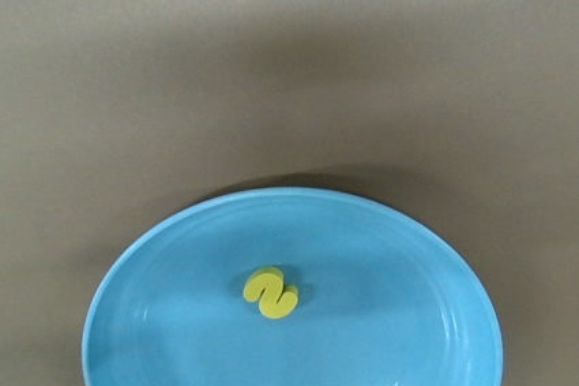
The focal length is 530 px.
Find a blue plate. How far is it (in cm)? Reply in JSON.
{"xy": [391, 343], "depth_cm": 26.0}
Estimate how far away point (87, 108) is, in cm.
22.3
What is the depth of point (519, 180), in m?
0.234
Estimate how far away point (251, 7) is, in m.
0.207
